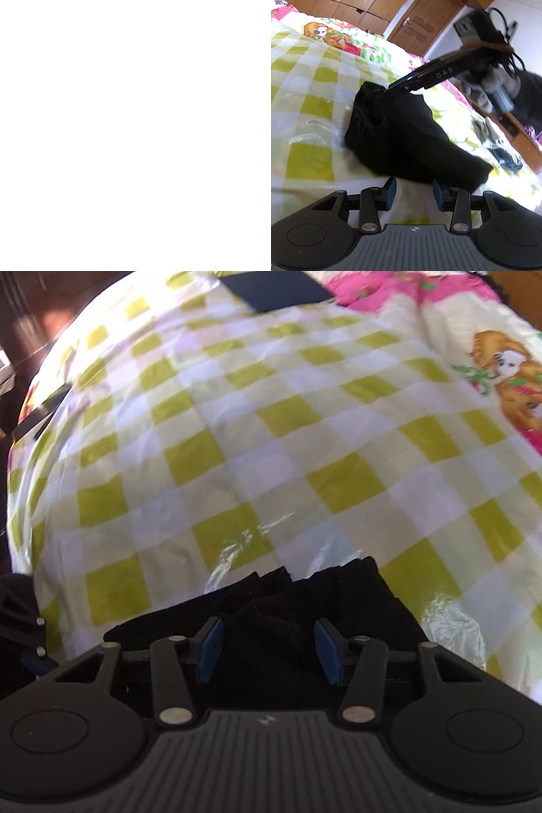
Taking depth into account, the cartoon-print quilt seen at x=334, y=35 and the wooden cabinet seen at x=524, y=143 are 168cm apart.
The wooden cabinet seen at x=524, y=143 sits 118cm from the camera.
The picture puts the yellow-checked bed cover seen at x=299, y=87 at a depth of 23cm.
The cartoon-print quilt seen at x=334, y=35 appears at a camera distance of 56cm.
